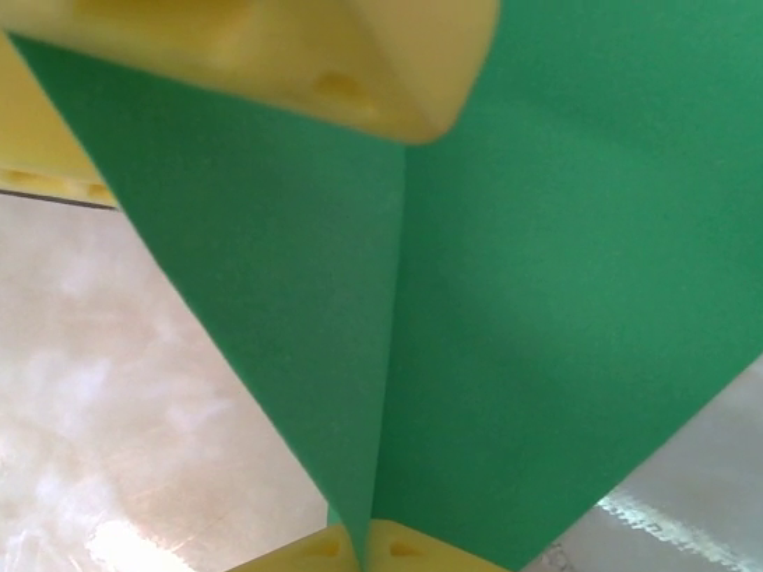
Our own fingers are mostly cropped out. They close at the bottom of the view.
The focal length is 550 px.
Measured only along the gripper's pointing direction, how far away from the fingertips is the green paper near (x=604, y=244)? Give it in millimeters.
41 mm.
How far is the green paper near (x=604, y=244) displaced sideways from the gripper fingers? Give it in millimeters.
Right by 49 mm.
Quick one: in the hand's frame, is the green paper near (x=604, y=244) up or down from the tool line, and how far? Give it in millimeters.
Up by 42 mm.
